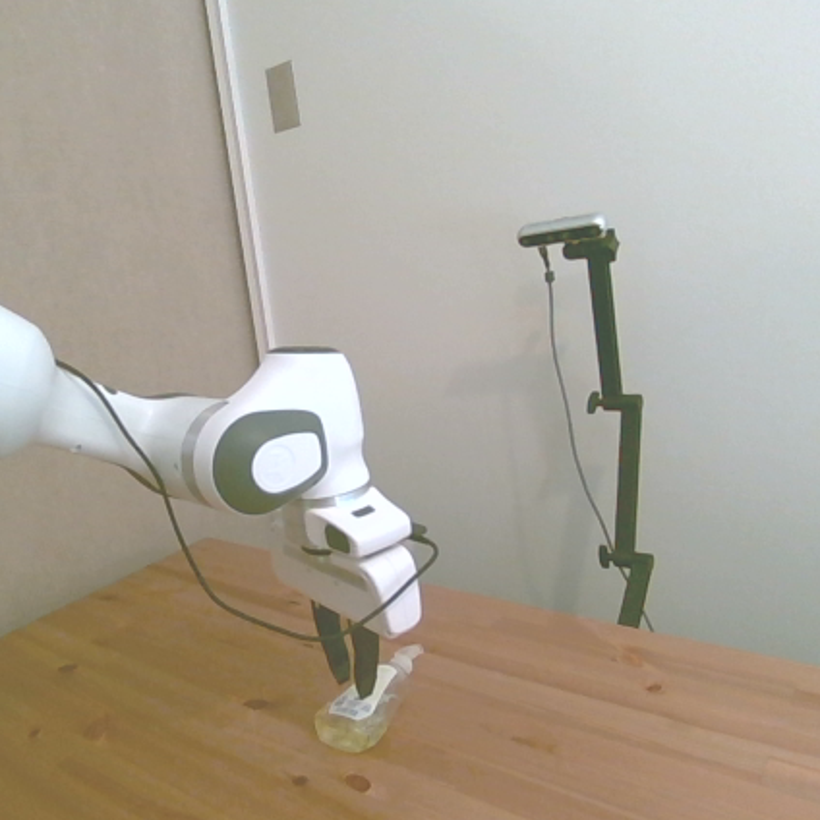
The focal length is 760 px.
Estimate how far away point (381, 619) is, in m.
0.66
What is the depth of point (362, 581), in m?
0.68
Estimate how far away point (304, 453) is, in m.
0.62
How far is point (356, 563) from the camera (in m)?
0.66
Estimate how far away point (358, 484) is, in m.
0.68
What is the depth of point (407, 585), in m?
0.66
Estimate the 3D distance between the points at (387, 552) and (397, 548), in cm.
1.1
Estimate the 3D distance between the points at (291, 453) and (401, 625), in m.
0.18
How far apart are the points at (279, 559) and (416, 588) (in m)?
0.18
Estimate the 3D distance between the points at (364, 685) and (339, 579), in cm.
12.2
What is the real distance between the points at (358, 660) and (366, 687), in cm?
3.8
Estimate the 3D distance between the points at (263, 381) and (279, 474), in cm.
8.3
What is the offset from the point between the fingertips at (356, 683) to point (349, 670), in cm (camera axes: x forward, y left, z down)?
1.0, 0.7, -1.1
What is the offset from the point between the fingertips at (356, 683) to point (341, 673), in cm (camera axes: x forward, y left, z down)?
0.5, 1.6, -0.8
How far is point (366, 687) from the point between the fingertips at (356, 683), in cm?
2.2
